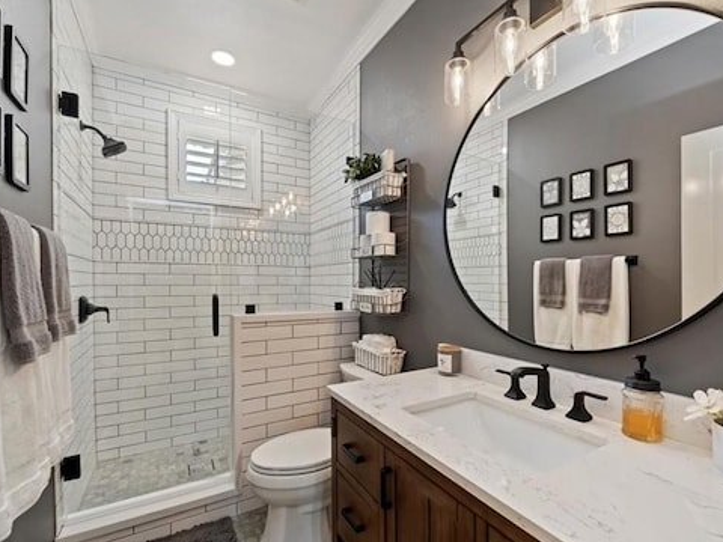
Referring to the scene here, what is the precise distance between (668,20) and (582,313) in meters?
0.85

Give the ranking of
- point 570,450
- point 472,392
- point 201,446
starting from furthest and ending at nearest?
point 201,446
point 472,392
point 570,450

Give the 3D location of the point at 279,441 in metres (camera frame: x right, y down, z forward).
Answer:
(-0.43, 0.90, 1.83)

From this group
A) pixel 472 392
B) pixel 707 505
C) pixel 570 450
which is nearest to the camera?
pixel 707 505

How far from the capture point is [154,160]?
8.33ft

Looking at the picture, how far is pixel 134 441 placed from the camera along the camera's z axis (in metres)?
2.43

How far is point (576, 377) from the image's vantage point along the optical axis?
44.1 inches

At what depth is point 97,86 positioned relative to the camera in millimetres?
2534

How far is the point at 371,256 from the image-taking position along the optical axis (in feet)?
6.83

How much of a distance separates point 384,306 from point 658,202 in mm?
1226

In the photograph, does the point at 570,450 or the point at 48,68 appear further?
the point at 48,68

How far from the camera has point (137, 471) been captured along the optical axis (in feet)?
7.22

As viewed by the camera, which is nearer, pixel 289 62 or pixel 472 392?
pixel 472 392

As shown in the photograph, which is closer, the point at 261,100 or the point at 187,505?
the point at 187,505

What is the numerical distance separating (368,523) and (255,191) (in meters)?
2.29

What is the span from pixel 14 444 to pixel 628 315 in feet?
5.38

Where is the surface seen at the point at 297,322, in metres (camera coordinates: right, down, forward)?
(-0.38, 0.32, 2.13)

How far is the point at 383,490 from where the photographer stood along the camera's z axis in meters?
1.04

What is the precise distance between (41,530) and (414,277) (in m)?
1.93

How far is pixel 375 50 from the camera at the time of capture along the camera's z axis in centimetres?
230

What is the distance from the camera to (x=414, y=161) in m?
1.93

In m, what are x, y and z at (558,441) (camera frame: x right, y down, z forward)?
(0.59, 0.51, 1.02)

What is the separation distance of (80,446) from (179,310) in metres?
0.94
